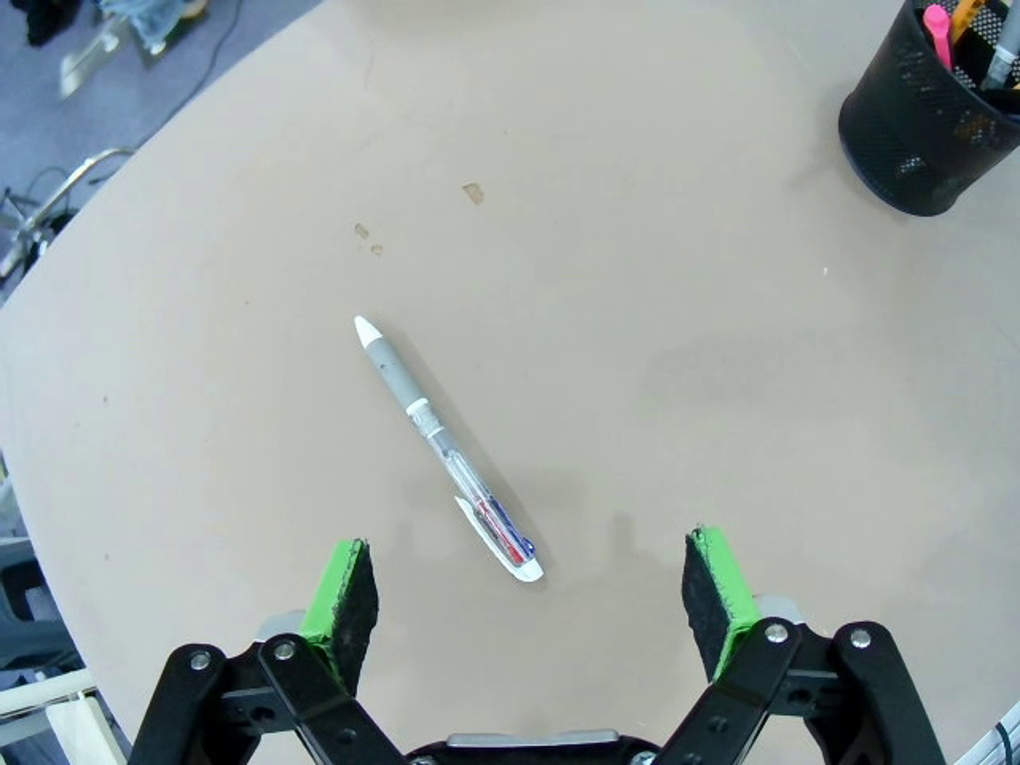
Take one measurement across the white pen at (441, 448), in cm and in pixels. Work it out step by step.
Actual size ≈ 13.8 cm
Edge pixels: (354, 326), (535, 581)
Apparent size = √((535 − 354)² + (581 − 326)²) = 313 px
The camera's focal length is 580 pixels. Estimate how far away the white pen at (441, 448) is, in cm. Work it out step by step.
Depth = focal length × actual size ÷ apparent size = 580 × 13.8 ÷ 313 = 25.6 cm
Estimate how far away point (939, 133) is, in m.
0.172
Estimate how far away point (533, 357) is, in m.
0.250
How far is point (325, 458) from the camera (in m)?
0.259
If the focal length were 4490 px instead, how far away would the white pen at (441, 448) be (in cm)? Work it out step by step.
Depth = focal length × actual size ÷ apparent size = 4490 × 13.8 ÷ 313 = 198.0 cm
